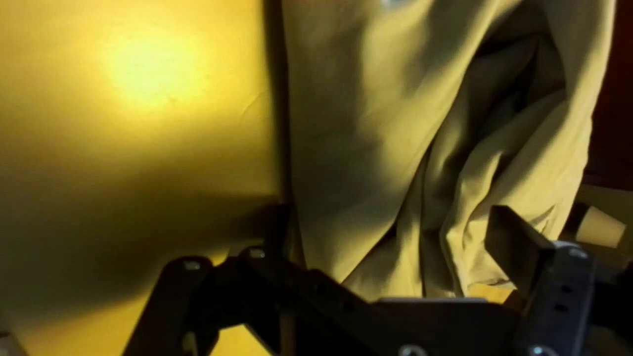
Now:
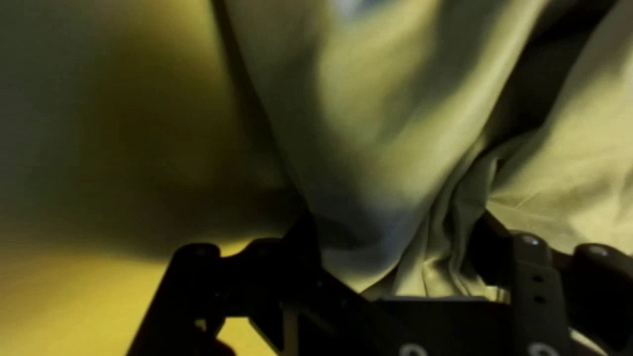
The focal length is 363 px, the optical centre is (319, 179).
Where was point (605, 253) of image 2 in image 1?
on the gripper
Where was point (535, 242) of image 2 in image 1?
on the gripper
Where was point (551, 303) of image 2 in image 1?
on the gripper
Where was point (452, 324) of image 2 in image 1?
on the gripper
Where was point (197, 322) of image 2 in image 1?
on the gripper
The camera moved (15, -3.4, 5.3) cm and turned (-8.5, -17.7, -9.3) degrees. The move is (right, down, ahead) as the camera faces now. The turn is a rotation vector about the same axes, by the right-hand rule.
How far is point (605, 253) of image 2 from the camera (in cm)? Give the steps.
Same point in image 1: it moves with the camera, so can't triangulate
Estimated depth ≈ 11.2 cm
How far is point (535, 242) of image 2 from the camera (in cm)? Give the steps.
Same point in image 1: it moves with the camera, so can't triangulate
Estimated depth ≈ 12.0 cm
